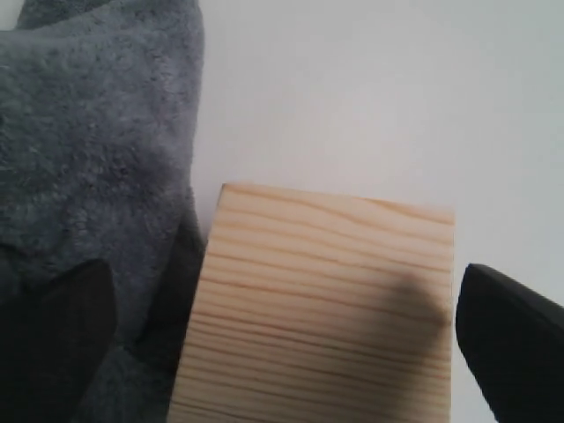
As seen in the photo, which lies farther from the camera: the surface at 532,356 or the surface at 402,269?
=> the surface at 402,269
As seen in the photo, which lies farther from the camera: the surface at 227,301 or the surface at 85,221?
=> the surface at 85,221
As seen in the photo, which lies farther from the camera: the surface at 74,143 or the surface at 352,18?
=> the surface at 352,18
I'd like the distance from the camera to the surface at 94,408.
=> about 14.2 cm
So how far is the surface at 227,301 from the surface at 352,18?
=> about 20.5 cm
